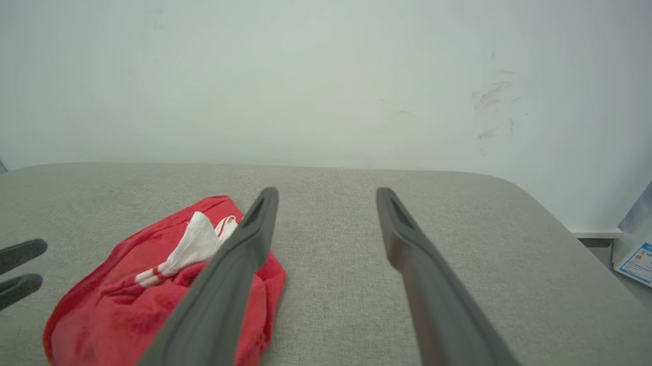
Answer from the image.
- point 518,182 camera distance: 0.643 metres.
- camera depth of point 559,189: 0.645 metres.
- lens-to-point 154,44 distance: 0.535 metres.
